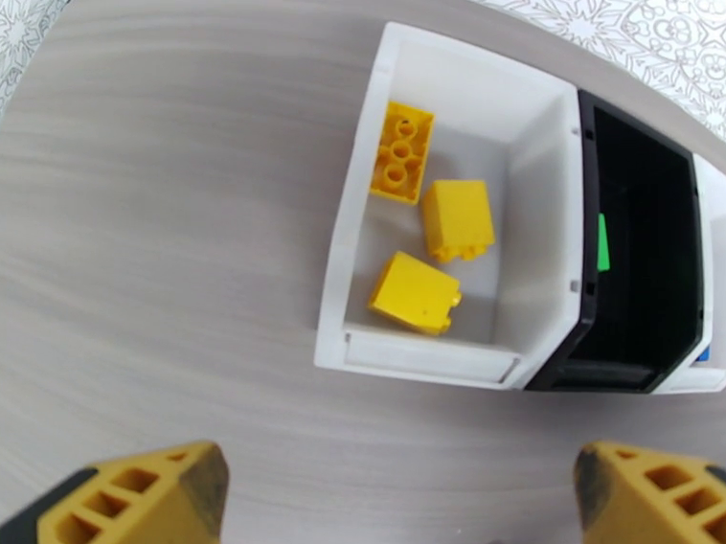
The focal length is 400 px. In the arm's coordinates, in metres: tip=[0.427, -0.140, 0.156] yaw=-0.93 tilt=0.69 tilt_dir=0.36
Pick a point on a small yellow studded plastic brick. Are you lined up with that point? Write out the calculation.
Small yellow studded plastic brick: pixel (458, 223)
Where the gripper would land if lowered straight down: (339, 401)
Gap right in the image ~ 0.060 m
Gap up in the image ~ 0.102 m
Image right, in the arm's axes = (cos(yaw), sin(yaw)) = (cos(-0.93), sin(-0.93)) = (0.598, -0.802)
Image up, in the arm's axes = (-sin(yaw), cos(yaw)) = (0.802, 0.598)
Move = gap right * image right + gap up * image up = 0.060 * (0.598, -0.802) + 0.102 * (0.802, 0.598) = (0.118, 0.013) m
Goal = tip + move = (0.427, -0.140) + (0.118, 0.013) = (0.545, -0.127) m
Length of the move = sqrt(0.118**2 + 0.013**2) = 0.119 m
Lined up (within 0.02 m)? 0.119 >= 0.02, so no
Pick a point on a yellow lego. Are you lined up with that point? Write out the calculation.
Yellow lego: pixel (413, 294)
Where the gripper would land if lowered straight down: (339, 401)
Gap right in the image ~ 0.034 m
Gap up in the image ~ 0.061 m
Image right, in the arm's axes = (cos(yaw), sin(yaw)) = (cos(-0.93), sin(-0.93)) = (0.598, -0.802)
Image up, in the arm's axes = (-sin(yaw), cos(yaw)) = (0.802, 0.598)
Move = gap right * image right + gap up * image up = 0.034 * (0.598, -0.802) + 0.061 * (0.802, 0.598) = (0.069, 0.009) m
Goal = tip + move = (0.427, -0.140) + (0.069, 0.009) = (0.496, -0.131) m
Length of the move = sqrt(0.069**2 + 0.009**2) = 0.070 m
Lined up (within 0.02 m)? 0.070 >= 0.02, so no
